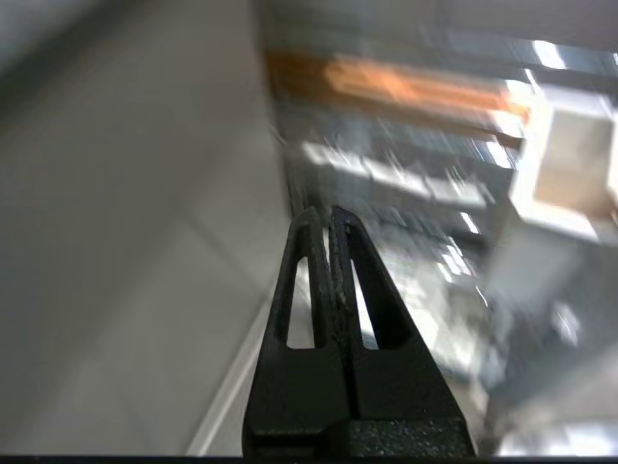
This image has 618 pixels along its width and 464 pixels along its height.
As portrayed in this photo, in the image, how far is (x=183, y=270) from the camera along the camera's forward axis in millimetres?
305

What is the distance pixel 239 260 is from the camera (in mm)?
394

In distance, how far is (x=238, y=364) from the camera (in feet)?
1.56

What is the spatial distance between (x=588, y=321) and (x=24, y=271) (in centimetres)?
52.9

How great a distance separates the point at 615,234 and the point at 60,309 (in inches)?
15.63

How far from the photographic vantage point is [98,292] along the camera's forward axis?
0.23 m

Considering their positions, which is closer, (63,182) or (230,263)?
(63,182)

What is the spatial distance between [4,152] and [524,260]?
42.4 centimetres

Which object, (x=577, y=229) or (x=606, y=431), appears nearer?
(x=577, y=229)

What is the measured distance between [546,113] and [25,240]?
0.47 m

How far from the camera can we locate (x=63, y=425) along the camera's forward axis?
23.4 centimetres

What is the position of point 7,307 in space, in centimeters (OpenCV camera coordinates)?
(-13.6, 3.4, 17.9)

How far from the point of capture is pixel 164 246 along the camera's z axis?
0.27m

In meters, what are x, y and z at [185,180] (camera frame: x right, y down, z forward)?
(-0.083, -0.034, 0.273)

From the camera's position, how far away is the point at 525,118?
1.448ft

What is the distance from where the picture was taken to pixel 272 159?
1.326 ft

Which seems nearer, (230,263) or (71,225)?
(71,225)

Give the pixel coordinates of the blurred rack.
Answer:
[423,187]
